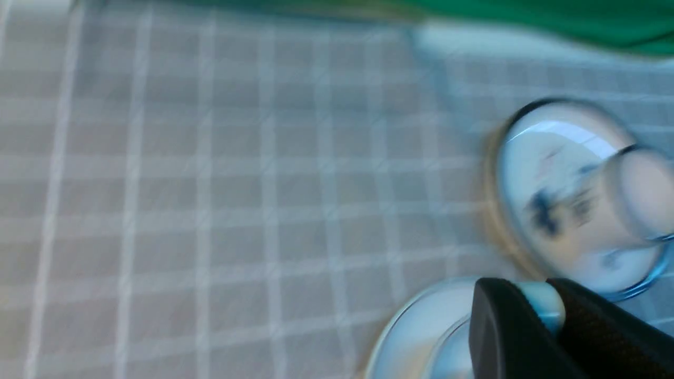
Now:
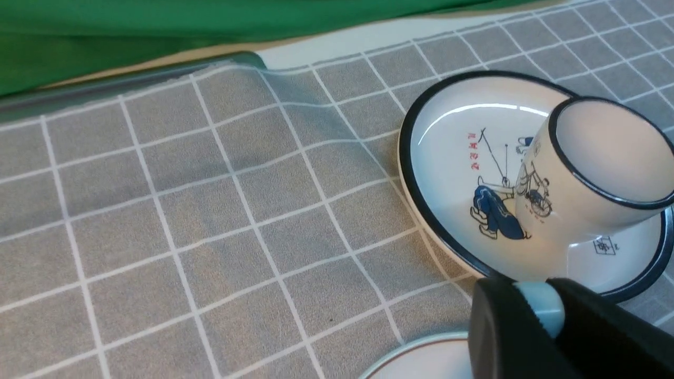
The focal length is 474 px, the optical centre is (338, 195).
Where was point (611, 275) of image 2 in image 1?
[610, 281]
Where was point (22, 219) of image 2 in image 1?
[238, 105]
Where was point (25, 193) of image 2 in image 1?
[241, 87]
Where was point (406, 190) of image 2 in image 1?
[492, 171]
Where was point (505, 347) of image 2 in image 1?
on the gripper
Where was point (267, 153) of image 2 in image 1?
[402, 113]
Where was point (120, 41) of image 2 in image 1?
out of view
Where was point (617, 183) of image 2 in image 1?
[642, 219]
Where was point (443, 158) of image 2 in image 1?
[523, 159]
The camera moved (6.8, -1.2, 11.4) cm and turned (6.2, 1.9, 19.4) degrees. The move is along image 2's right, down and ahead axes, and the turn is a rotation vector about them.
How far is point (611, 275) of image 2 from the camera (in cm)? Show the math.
In image 1: (610, 281)
Lens distortion: small
With the camera's turn undone = (610, 281) rotated by (-6.2, -1.9, -19.4) degrees = (615, 239)
Shift in y = 239 - 275 = -36 px
Pixels from centre = 239 - 195 = 44 px
Depth = (focal length · move down - pixels from centre · move ahead) / shift = (474 · (-1.2) - 44 · 11.4) / (-36) = (-568.8 - 501.6) / (-36) = -1070.4 / (-36) = 29.7 cm
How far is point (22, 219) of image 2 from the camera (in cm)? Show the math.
In image 1: (238, 105)
Lens distortion: small
With the camera's turn undone = (238, 105) rotated by (-6.2, -1.9, -19.4) degrees = (207, 196)
Shift in x = 207 - 22 = 185 px
Pixels from centre = 207 - 338 = -131 px
Depth = (focal length · move right - pixels from centre · move ahead) / shift = (474 · 6.8 - (-131) · 11.4) / 185 = (3223.2 - (-1493.4)) / 185 = 4716.6 / 185 = 25.5 cm
